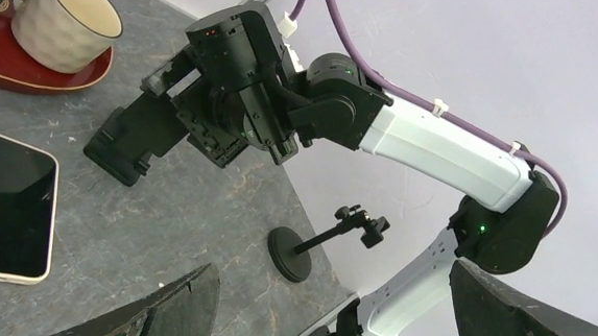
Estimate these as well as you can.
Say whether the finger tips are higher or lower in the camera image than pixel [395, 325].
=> The finger tips are higher in the camera image.
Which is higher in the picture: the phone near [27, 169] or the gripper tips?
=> In the picture, the phone near [27, 169] appears higher than the gripper tips.
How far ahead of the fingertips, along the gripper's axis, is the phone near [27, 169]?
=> Looks like 219 millimeters.
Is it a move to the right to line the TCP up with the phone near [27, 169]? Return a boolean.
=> false
